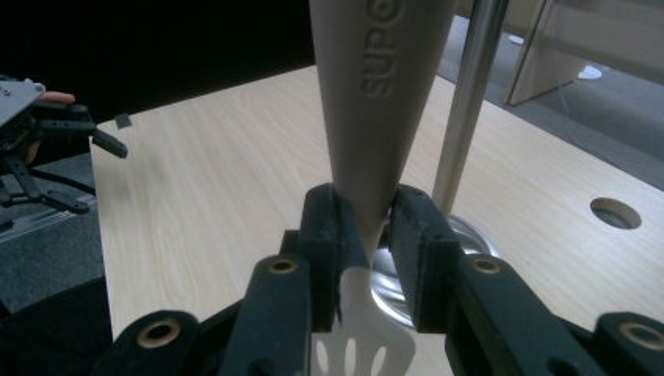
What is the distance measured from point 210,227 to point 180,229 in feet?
0.109

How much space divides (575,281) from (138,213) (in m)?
0.472

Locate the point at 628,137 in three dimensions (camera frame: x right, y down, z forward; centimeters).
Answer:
(139.2, -23.7, 158.2)

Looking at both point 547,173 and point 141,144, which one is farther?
point 141,144

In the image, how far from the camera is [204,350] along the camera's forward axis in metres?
0.062

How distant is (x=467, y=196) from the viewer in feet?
1.344

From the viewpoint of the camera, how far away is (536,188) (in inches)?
16.44

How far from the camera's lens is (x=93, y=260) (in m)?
1.093

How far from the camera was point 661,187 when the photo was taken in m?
1.341

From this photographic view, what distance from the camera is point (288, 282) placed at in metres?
0.065

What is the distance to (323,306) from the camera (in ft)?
0.249

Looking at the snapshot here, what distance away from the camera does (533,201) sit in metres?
0.402

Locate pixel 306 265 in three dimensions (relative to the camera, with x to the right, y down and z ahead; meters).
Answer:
(-0.005, 0.016, 0.070)

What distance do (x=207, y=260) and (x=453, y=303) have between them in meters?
0.322

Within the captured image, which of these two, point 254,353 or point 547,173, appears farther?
point 547,173

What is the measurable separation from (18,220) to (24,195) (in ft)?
3.985

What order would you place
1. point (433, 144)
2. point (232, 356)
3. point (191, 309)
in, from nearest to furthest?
point (232, 356) < point (191, 309) < point (433, 144)
